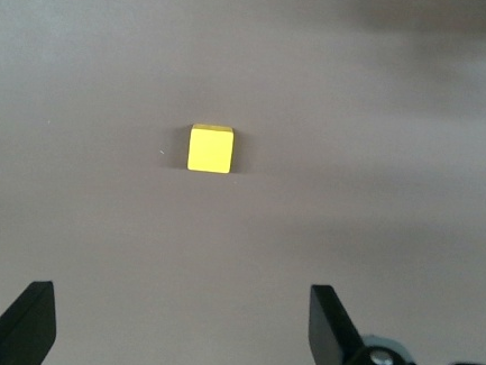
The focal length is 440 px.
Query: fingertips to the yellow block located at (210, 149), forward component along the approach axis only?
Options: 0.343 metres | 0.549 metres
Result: 0.343 metres
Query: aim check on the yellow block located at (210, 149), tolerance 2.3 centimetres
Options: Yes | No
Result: Yes
